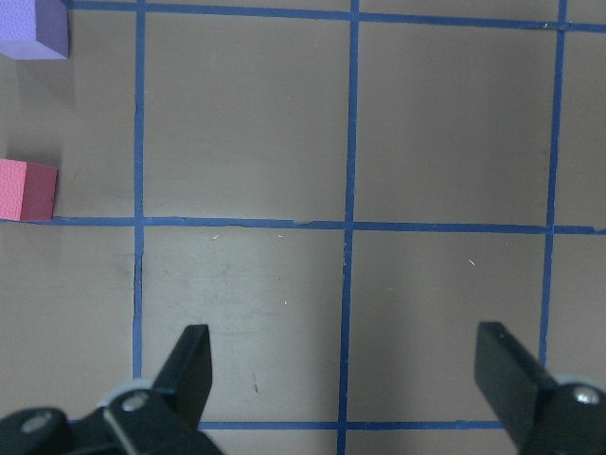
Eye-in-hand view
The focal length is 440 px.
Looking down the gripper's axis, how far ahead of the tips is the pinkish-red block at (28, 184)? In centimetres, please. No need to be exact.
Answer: 29 cm.
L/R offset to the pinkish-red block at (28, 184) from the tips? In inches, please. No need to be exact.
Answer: 12 in to the left.
